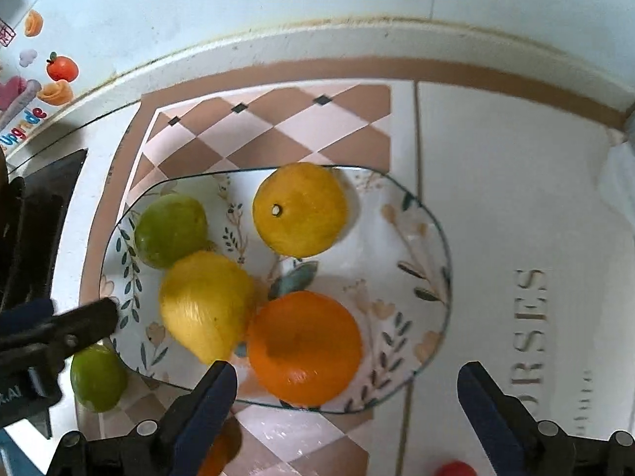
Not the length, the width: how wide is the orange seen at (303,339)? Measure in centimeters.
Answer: 6.0 cm or so.
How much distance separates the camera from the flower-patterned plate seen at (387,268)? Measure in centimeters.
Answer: I'd estimate 19.7 cm.
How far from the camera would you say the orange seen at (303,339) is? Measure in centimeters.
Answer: About 14.6 cm from the camera.
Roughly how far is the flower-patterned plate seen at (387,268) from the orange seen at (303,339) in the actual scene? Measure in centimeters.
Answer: I get 7.9 cm.
